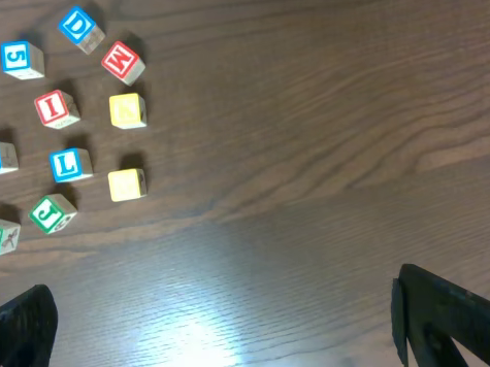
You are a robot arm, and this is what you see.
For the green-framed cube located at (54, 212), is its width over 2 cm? yep
